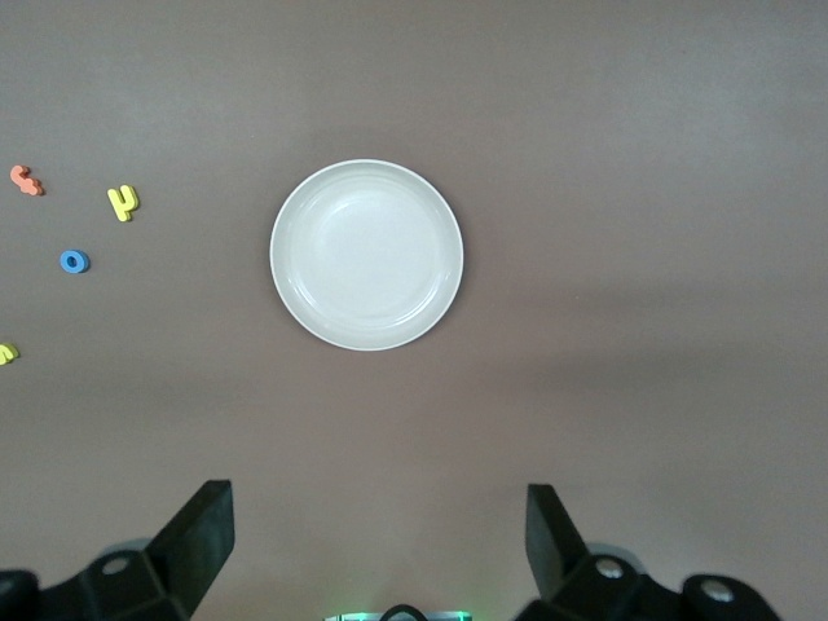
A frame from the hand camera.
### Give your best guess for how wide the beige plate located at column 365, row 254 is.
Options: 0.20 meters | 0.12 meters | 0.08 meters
0.20 meters

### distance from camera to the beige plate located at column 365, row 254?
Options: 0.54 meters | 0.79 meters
0.54 meters

